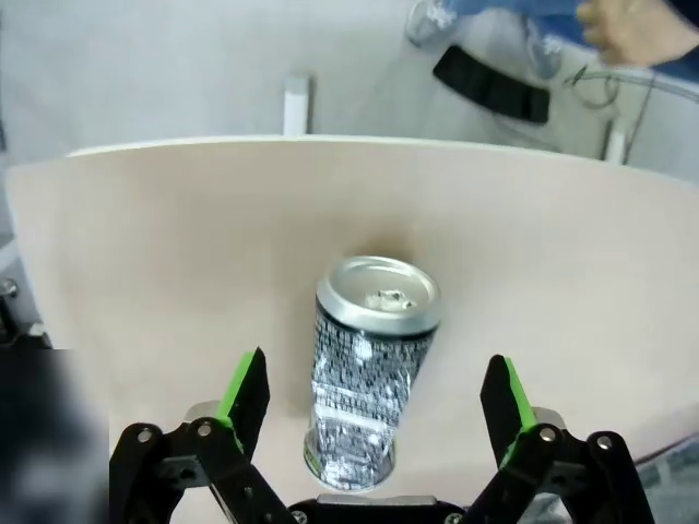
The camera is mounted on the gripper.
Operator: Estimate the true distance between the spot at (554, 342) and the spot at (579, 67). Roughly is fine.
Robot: 20 inches.
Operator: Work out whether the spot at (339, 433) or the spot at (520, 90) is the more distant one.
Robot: The spot at (520, 90).
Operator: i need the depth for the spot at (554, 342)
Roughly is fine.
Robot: 7 inches.
